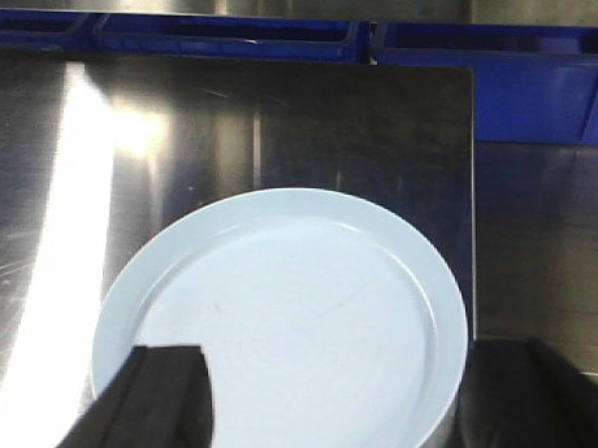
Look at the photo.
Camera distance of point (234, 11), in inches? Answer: 18.5 in.
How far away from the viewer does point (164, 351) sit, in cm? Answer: Maybe 9.9 cm.
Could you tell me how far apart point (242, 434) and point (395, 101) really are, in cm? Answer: 27.0 cm or so.
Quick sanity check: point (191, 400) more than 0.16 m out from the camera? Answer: no
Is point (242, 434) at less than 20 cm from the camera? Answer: no
